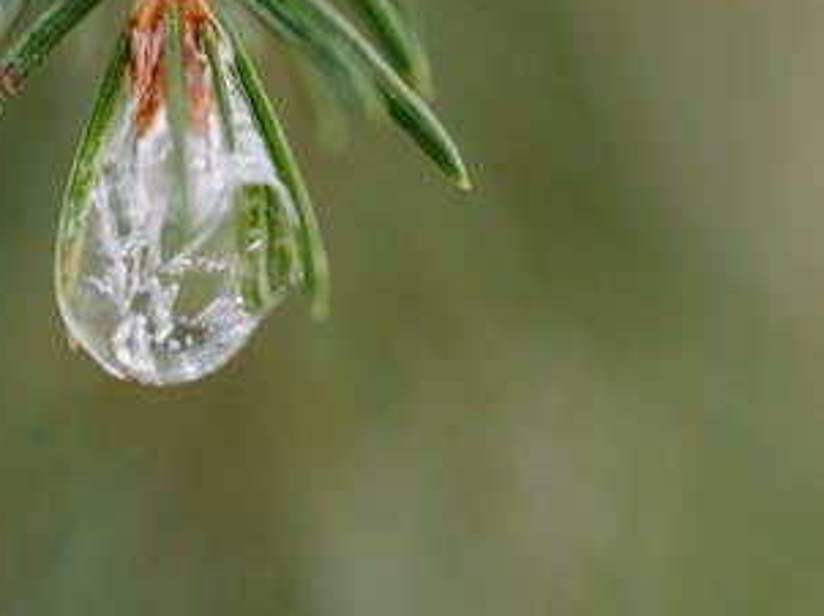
Operator: For this image, determine the depth of point (268, 227). Answer in a sentence.
Robot: Point (268, 227) sits about 9.9 centimetres away.
Operator: How far off is the small water bead @ (173, 235) from whoever took this picture? Answer in a sentence.
Robot: The camera is 10.1 centimetres from the small water bead @ (173, 235).
Operator: Tell me the distance between the camera and point (31, 611). Tell me briefly.
Robot: Somewhere near 13.1 centimetres.
Operator: From this vantage point, how far off is point (113, 211)? Tell me briefly.
Robot: Roughly 10.3 centimetres.
Operator: Compute the norm of the vector from the small water bead @ (173, 235) to point (124, 110). Tell me briefly.
Robot: About 0.4 centimetres, straight-line.
